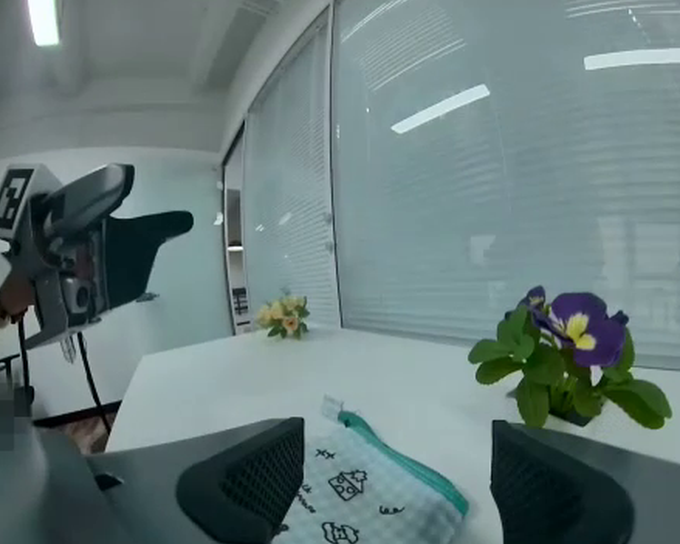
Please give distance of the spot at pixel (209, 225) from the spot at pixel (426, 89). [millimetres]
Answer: The vector from the spot at pixel (209, 225) to the spot at pixel (426, 89) has a length of 2356 millimetres.
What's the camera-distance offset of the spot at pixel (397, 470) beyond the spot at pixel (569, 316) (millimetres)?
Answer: From the camera, the spot at pixel (397, 470) is more distant than the spot at pixel (569, 316) by 44 millimetres.
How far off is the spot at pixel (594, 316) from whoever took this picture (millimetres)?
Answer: The spot at pixel (594, 316) is at a depth of 85 millimetres.
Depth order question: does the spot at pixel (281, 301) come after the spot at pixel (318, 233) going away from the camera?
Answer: no
